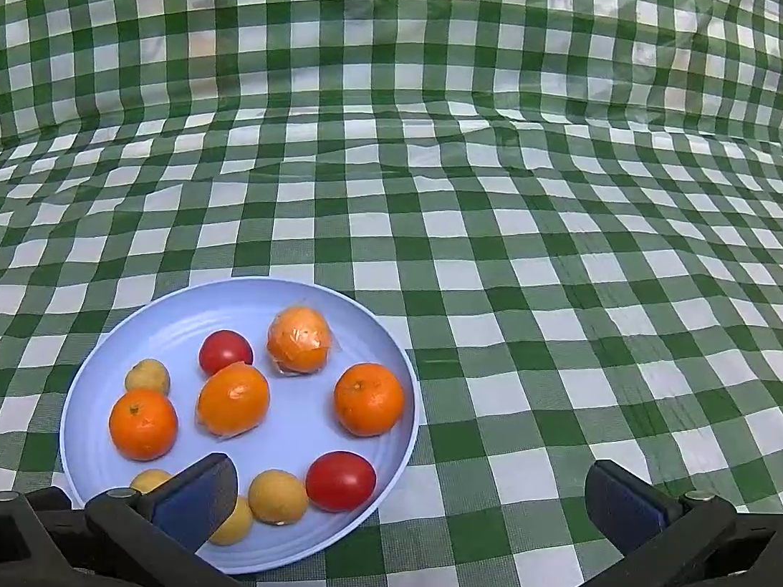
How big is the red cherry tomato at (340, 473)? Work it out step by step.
Actual size ~ 2.8 cm
Opposite edges: (340, 451), (340, 510)
Size in pixels = 510 - 451 = 59 px
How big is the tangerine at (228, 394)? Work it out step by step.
Actual size ~ 3.4 cm
Opposite edges: (213, 375), (254, 426)
Size in pixels = sqrt((254 - 213)**2 + (426 - 375)**2) = 65 px
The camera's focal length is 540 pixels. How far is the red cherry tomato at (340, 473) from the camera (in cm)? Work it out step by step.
Depth = focal length * actual size / size in pixels = 540 * 2.8 / 59 = 25.6 cm
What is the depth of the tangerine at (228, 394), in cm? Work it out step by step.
Depth = focal length * actual size / size in pixels = 540 * 3.4 / 65 = 28.2 cm
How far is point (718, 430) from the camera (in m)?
0.297
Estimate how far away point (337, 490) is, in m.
0.237
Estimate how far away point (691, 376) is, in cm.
32.9
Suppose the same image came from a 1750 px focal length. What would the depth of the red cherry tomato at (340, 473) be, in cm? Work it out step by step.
Depth = focal length * actual size / size in pixels = 1750 * 2.8 / 59 = 83.1 cm
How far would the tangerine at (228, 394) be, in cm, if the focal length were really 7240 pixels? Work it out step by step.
Depth = focal length * actual size / size in pixels = 7240 * 3.4 / 65 = 378.7 cm
